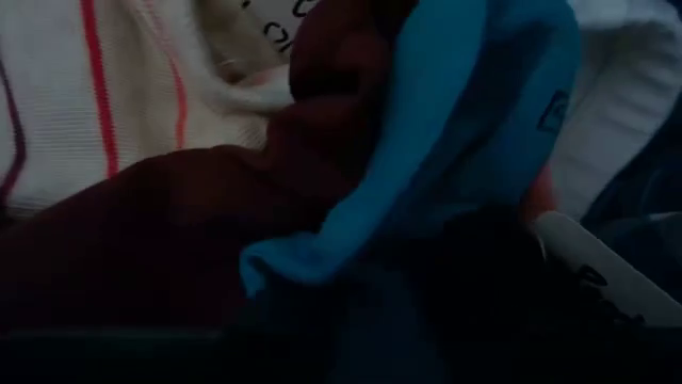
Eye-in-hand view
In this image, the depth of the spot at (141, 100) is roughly 201 mm.
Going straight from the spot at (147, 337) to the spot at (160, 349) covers 2 mm.
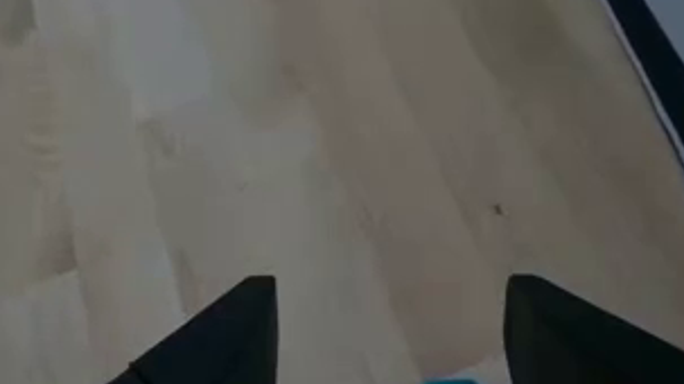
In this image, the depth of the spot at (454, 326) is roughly 304 mm.
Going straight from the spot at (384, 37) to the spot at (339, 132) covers 61 mm.
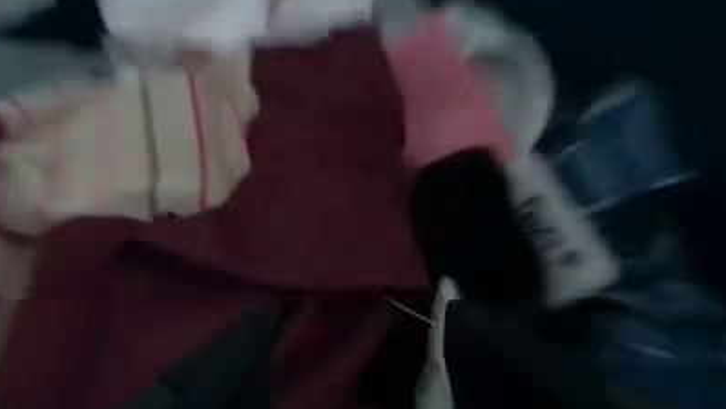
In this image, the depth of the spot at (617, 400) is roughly 70 mm.
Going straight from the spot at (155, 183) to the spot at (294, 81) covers 64 mm.
